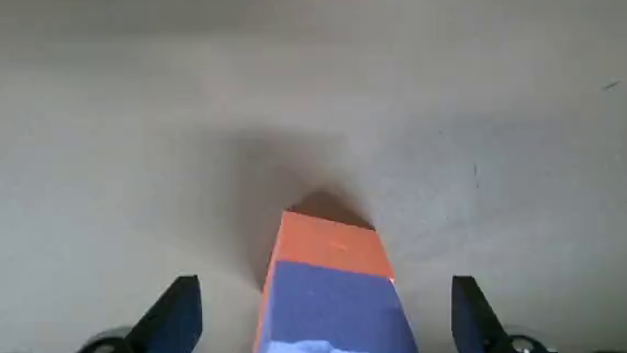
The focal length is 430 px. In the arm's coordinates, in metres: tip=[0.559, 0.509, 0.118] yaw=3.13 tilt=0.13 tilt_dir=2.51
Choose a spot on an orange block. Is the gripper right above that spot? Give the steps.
Orange block: at (329, 244)
Where the gripper would land: (320, 183)
Gap right in the picture ≈ 0.003 m
Gap up in the picture ≈ -0.021 m
Picture right, in the arm's axes = (cos(yaw), sin(yaw)) = (cos(3.13), sin(3.13)) = (-1.000, 0.012)
Picture up, in the arm's axes = (-sin(yaw), cos(yaw)) = (-0.012, -1.000)
Move = gap right * picture right + gap up * picture up = 0.003 * (-1.000, 0.012) + (-0.021) * (-0.012, -1.000) = (-0.003, 0.021) m
New position = tip + move = (0.559, 0.509) + (-0.003, 0.021) = (0.556, 0.530) m
Length of the move = sqrt((-0.003)^2 + 0.021^2) = 0.021 m
Lined up (within 0.02 m)? 0.021 >= 0.02, so no
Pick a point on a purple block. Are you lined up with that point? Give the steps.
Purple block: at (335, 326)
Where the gripper would land: (320, 183)
Gap right in the picture ≈ 0.001 m
Gap up in the picture ≈ -0.020 m
Picture right, in the arm's axes = (cos(yaw), sin(yaw)) = (cos(3.13), sin(3.13)) = (-1.000, 0.012)
Picture up, in the arm's axes = (-sin(yaw), cos(yaw)) = (-0.012, -1.000)
Move = gap right * picture right + gap up * picture up = 0.001 * (-1.000, 0.012) + (-0.020) * (-0.012, -1.000) = (-0.001, 0.020) m
New position = tip + move = (0.559, 0.509) + (-0.001, 0.020) = (0.558, 0.529) m
Length of the move = sqrt((-0.001)^2 + 0.020^2) = 0.02002 m
Lined up (within 0.02 m)? 0.02002 >= 0.02, so no
